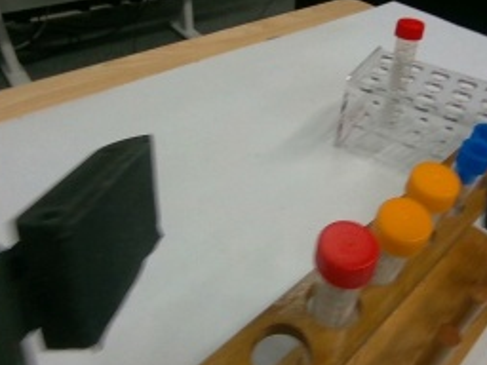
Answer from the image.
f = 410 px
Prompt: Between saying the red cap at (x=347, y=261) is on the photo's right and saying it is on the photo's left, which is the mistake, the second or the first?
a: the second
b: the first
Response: a

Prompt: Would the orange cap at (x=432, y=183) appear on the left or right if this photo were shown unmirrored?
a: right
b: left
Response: a

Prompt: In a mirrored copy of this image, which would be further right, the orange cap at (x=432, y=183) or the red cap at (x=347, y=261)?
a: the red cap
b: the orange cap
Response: a

